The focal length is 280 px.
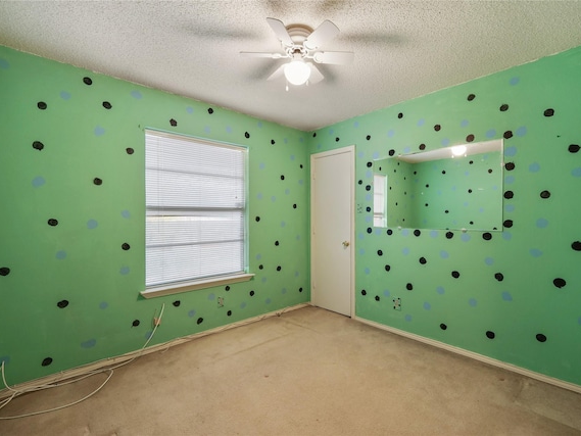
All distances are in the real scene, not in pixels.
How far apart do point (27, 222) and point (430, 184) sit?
3.41m

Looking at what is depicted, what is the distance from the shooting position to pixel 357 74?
2.37 metres

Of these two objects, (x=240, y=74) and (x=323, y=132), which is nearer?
(x=240, y=74)

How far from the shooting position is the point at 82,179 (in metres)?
2.34

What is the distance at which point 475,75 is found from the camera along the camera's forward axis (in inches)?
92.5

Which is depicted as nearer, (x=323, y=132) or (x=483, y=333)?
(x=483, y=333)

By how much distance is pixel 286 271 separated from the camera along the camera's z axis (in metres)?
3.73

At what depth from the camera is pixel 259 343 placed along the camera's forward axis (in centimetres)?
280

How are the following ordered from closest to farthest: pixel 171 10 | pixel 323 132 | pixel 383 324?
pixel 171 10
pixel 383 324
pixel 323 132

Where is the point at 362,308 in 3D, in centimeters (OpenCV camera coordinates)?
(87, 108, 333)

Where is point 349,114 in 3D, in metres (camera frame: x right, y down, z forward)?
(0.71, -1.23, 3.34)

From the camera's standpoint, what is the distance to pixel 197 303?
9.68ft

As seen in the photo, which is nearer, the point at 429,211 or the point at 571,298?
the point at 571,298

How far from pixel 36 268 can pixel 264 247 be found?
2.07 metres

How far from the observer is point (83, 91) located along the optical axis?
2.35 m

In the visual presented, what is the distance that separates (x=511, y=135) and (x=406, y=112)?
3.25 feet

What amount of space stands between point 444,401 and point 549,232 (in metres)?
1.46

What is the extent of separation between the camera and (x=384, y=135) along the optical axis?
10.2ft

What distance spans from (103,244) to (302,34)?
226cm

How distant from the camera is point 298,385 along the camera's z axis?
210 centimetres

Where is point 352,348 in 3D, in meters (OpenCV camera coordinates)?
(0.60, 1.24, 2.66)

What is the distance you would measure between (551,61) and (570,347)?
2.10 metres

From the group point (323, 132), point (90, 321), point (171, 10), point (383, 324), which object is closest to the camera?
point (171, 10)
